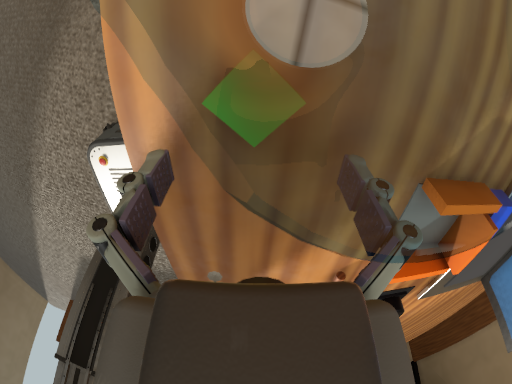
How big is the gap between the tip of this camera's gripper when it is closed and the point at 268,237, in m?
0.11

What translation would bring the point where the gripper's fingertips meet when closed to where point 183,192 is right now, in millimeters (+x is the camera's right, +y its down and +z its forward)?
(-63, 17, 52)

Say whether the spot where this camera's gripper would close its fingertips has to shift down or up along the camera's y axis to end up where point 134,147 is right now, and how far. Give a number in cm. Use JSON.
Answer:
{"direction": "up", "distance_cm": 1.8}

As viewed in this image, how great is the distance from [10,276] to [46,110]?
4736 millimetres

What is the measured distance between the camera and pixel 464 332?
60.82 inches

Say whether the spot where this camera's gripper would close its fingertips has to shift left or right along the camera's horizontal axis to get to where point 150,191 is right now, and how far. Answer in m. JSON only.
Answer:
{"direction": "left", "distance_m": 0.058}

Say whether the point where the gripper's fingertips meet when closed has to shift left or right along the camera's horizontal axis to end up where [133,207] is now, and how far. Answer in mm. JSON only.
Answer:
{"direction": "left", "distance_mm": 55}

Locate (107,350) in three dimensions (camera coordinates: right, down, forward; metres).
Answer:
(-0.033, 0.036, 0.035)

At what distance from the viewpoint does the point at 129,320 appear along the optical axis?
0.137ft

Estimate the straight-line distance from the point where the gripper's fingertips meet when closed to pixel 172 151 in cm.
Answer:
7.0

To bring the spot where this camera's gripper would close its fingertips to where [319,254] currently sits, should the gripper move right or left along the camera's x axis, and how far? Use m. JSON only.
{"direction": "right", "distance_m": 0.073}

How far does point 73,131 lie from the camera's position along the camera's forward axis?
0.92 meters

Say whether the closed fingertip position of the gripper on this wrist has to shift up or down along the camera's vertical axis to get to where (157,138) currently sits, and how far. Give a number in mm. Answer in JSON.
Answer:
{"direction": "up", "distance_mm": 23}

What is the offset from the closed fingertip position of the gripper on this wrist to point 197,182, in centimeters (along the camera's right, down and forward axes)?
(-4.8, 0.9, 4.5)

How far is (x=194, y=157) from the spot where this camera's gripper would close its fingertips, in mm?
56

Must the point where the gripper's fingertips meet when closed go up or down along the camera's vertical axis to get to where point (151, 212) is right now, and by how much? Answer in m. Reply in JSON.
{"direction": "down", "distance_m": 0.027}

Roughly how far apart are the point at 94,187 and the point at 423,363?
445.2cm

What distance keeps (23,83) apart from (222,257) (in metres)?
1.47

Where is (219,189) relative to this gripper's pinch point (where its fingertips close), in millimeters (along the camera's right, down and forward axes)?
(-30, 15, 50)

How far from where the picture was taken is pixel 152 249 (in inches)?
30.71
